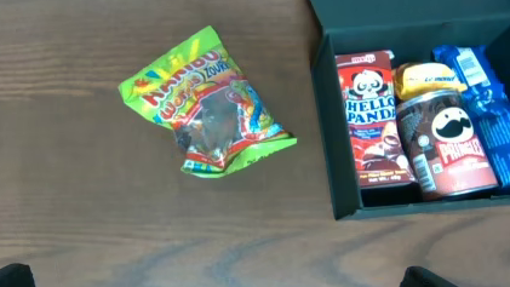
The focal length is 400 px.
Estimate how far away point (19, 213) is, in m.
0.444
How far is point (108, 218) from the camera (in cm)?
43.6
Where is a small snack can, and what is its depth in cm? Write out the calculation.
Location: (453, 170)
Endpoints: (424, 95), (462, 195)
Span in the image = √((462 - 424)² + (195 - 95)²) = 107 px
Real span ≈ 10.0 cm
Distance = focal length × real span / span in the image = 400 × 10.0 / 107 = 37.4 cm
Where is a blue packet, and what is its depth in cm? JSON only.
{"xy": [493, 114], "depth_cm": 39.0}
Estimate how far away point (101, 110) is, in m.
0.473
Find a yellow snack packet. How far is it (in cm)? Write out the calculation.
Location: (420, 79)
Endpoints: (395, 83), (456, 74)
Span in the image = √((456 - 395)² + (83 - 74)²) = 62 px
Real span ≈ 6.0 cm
Distance = focal length × real span / span in the image = 400 × 6.0 / 62 = 38.7 cm
